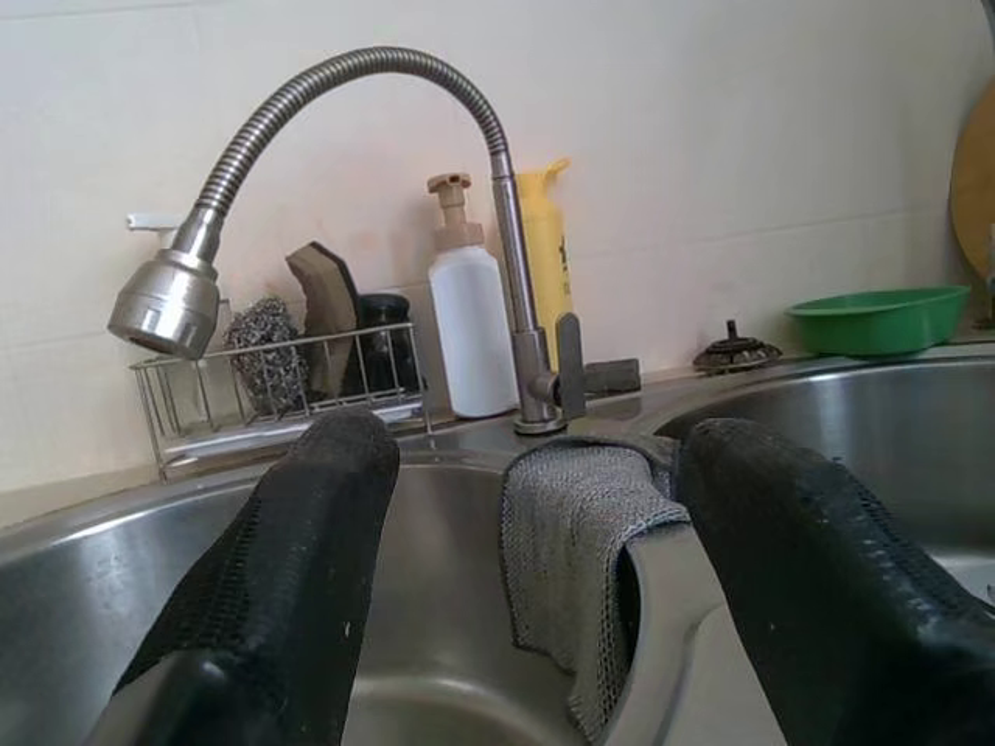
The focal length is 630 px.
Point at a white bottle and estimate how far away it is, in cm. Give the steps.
Position in the image: (464, 275)
Edges: (447, 175), (489, 415)
Size in the image = sqrt((489 - 447)^2 + (415 - 175)^2) = 244 px
Actual size: about 18.9 cm
Distance = focal length * actual size / size in the image = 630 * 18.9 / 244 = 48.8 cm
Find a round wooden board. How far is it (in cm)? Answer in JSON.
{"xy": [972, 182], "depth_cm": 61.9}
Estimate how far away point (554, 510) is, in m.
0.331
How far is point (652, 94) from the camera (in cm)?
55.5
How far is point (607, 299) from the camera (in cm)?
57.4
